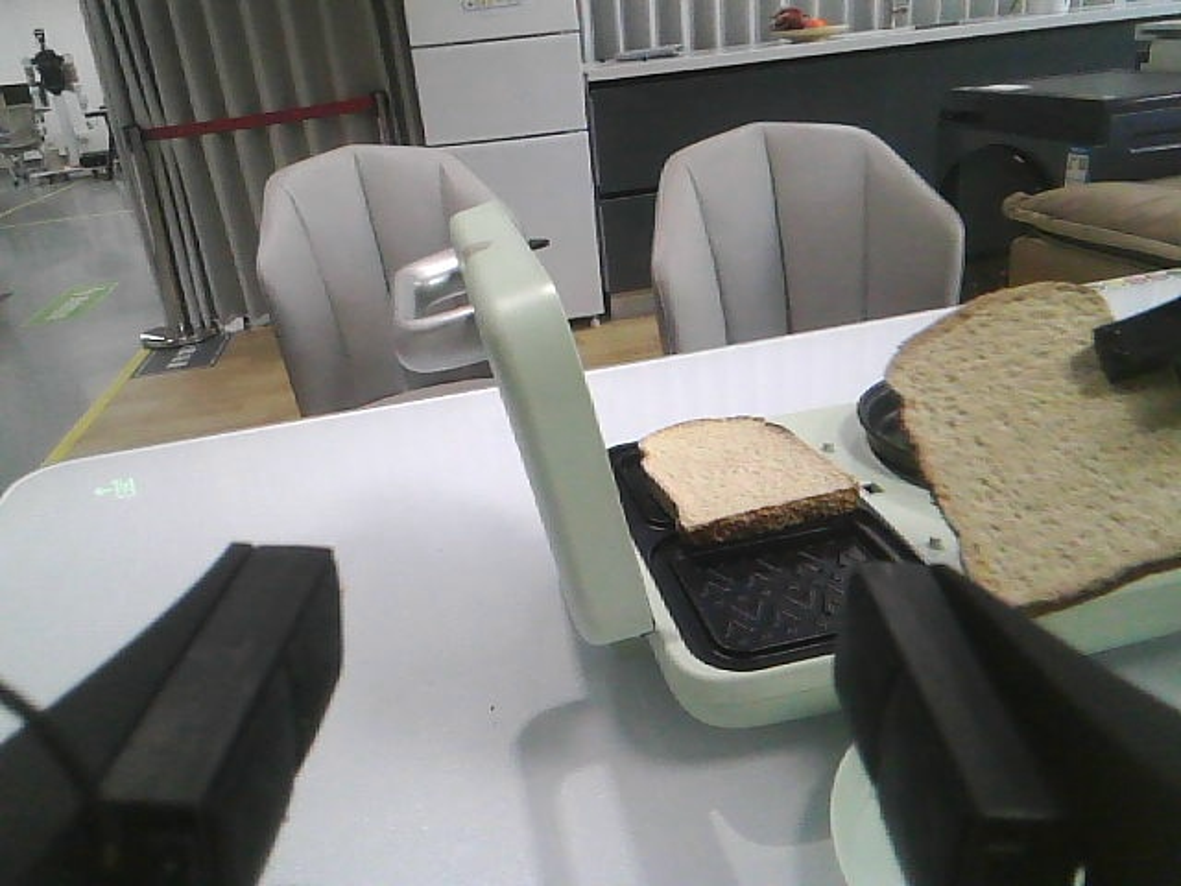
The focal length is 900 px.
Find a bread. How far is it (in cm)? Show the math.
Pixel: (735, 478)
Edge pixels: (656, 492), (822, 455)
Span in pixels = sqrt((822 - 656)**2 + (492 - 455)**2) = 170 px
True span ~ 10.4 cm
Distance = focal length * true span / span in pixels = 900 * 10.4 / 170 = 55.1 cm
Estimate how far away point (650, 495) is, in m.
0.552
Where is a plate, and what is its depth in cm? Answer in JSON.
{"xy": [862, 848], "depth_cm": 36.8}
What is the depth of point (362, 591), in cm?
59.9
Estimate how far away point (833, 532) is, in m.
0.497
